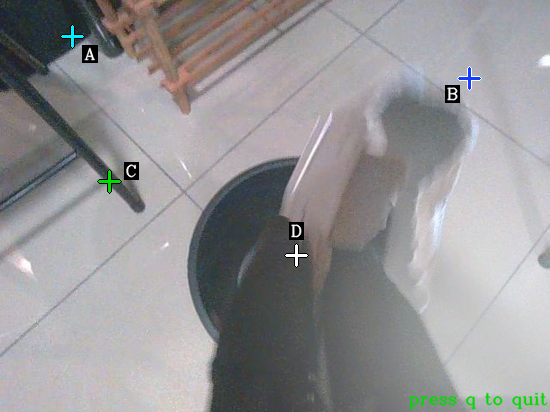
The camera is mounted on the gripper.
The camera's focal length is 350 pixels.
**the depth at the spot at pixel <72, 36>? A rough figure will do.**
0.76 m.

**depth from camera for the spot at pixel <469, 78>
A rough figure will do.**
0.75 m.

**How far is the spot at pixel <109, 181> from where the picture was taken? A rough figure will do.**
0.57 m.

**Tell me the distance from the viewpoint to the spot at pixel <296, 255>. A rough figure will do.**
0.07 m.

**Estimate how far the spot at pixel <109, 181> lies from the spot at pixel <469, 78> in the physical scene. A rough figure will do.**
0.76 m.

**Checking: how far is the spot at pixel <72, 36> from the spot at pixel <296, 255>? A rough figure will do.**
0.91 m.

